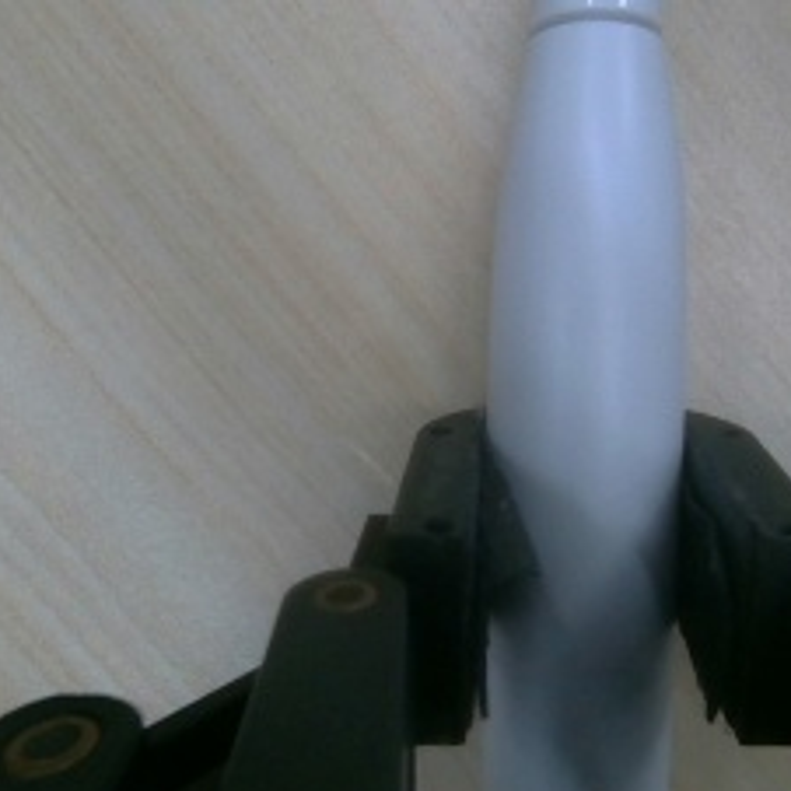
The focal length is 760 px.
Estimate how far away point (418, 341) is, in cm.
13.5
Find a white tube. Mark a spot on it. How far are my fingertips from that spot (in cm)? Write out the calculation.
Where the fingertips would meet: pixel (566, 463), depth ≈ 11.2 cm
White tube: pixel (586, 260), depth ≈ 8.5 cm
Ahead = object depth - fingertip depth = 8.5 - 11.2 = -2.7 cm
Right of the fingertips ≈ 0.0 cm
Down from the fingertips ≈ -2.4 cm
Total distance = √(ahead² + right² + down²) = √((-2.7)² + 0.0² + (-2.4)²) = 3.6 cm
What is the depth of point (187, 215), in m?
0.131
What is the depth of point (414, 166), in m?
0.131
